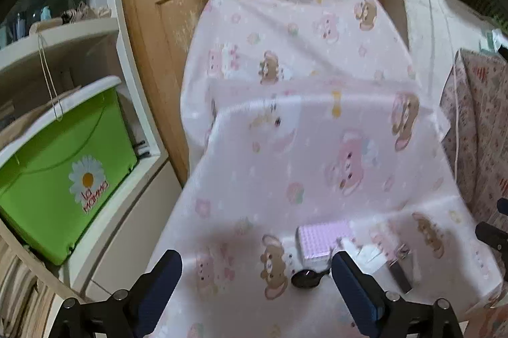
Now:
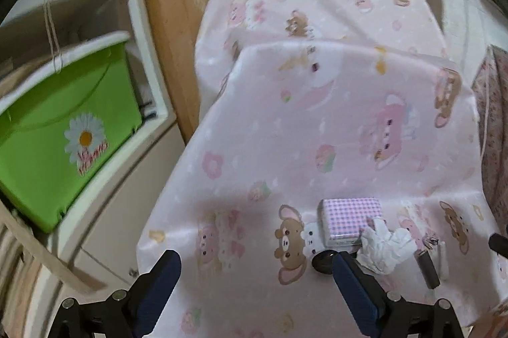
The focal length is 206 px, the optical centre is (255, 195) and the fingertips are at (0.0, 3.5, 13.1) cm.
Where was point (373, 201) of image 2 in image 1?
[343, 223]
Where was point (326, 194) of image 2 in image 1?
[301, 222]
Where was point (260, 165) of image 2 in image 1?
[241, 205]
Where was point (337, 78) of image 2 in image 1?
[297, 128]
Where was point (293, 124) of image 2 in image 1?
[265, 171]
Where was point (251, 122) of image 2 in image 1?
[230, 173]
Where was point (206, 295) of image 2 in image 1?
[206, 313]
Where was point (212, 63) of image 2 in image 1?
[196, 117]
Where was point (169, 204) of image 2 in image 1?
[171, 239]
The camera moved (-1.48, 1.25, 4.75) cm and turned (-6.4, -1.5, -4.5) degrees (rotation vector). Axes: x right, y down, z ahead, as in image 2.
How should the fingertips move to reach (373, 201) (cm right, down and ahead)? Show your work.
In image 1: (343, 223)
Lens distortion: too large to triangulate
Estimated depth ≈ 21.7 cm
Right of the camera ≈ 14.1 cm
Down from the camera ≈ 0.6 cm
Offset = (right, down, depth) - fingertips = (14.1, 0.6, 21.7) - (0.0, 3.5, 13.1) = (14.1, -2.9, 8.6) cm
Would the fingertips close on that exact spot? no
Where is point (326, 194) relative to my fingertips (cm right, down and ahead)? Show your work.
In image 1: (301, 222)
Lens distortion: too large to triangulate
Estimated depth ≈ 23.6 cm
Right of the camera ≈ 8.6 cm
Down from the camera ≈ -0.2 cm
Offset = (right, down, depth) - fingertips = (8.6, -0.2, 23.6) - (0.0, 3.5, 13.1) = (8.6, -3.7, 10.5) cm
Would the fingertips close on that exact spot? no
